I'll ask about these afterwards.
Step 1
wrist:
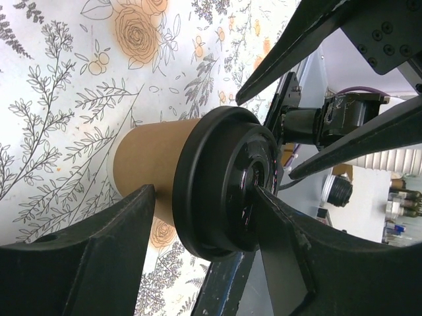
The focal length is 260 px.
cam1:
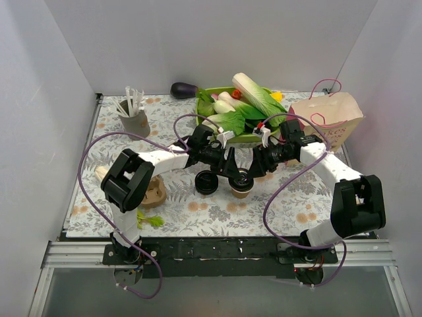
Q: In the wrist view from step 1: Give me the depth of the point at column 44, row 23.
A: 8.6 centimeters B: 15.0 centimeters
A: B
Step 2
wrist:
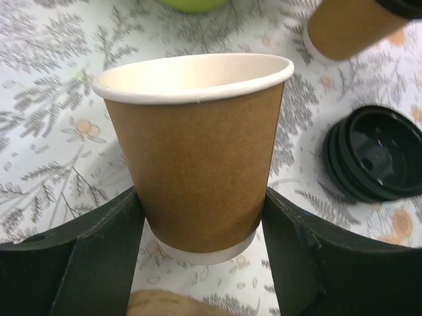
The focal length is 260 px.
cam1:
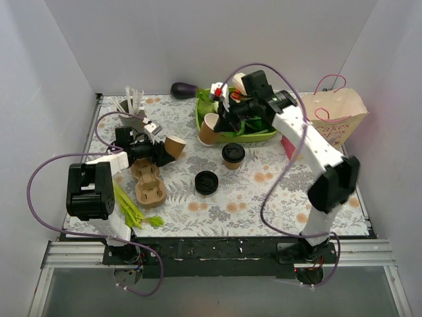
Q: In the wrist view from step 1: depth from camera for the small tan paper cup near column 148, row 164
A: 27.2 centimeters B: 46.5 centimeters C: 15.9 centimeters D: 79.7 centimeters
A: C
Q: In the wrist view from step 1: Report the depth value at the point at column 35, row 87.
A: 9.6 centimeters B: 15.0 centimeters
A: B
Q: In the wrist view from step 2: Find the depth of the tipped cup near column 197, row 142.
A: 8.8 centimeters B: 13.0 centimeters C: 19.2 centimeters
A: A
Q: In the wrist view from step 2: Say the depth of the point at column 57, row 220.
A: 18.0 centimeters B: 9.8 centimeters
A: A
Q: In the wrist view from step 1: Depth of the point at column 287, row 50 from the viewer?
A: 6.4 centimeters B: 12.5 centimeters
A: B
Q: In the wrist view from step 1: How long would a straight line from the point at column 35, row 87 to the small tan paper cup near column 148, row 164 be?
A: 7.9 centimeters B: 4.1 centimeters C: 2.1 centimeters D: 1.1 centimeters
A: A
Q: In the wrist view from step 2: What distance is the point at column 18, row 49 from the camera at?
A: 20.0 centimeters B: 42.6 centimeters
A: A
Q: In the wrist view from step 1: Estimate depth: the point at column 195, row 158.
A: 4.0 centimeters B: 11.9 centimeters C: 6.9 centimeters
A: B
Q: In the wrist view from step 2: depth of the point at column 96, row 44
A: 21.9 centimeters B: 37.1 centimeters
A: A
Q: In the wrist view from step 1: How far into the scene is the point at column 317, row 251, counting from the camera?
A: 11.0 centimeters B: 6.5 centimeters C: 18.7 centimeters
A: B
